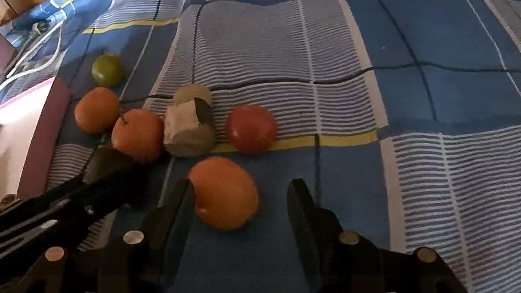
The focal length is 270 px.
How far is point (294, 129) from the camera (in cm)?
16.2
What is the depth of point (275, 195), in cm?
14.1
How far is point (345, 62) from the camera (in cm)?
18.0
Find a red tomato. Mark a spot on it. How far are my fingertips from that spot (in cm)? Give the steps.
Where the fingertips would meet: at (242, 187), depth ≈ 12.9 cm
Red tomato: at (252, 126), depth ≈ 15.1 cm
Forward = object depth − fingertip depth = 15.1 − 12.9 = 2.2 cm
Right of the fingertips ≈ 0.5 cm
Down from the fingertips ≈ -2.9 cm
Distance = √(forward² + right² + down²) = √(2.2² + 0.5² + (-2.9)²) = 3.7 cm
